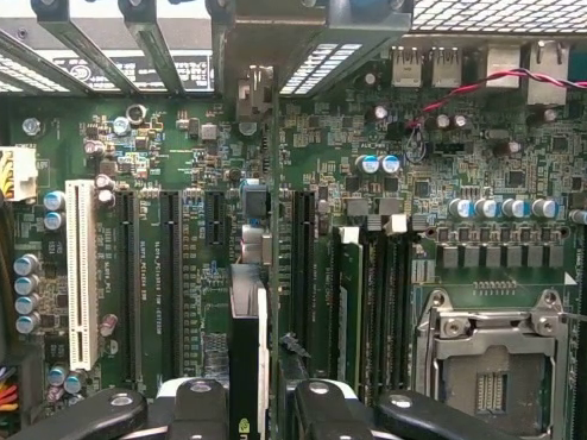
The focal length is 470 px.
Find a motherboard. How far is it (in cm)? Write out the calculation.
Location: (414, 240)
Endpoints: (16, 222), (581, 265)
Size in the image = √((581 - 16)² + (265 - 222)²) = 567 px
Real size ≈ 27.3 cm
Distance = focal length · real size / size in the image = 470 · 27.3 / 567 = 22.6 cm
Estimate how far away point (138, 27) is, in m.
0.113
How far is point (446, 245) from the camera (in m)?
0.223
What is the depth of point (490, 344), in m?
0.224
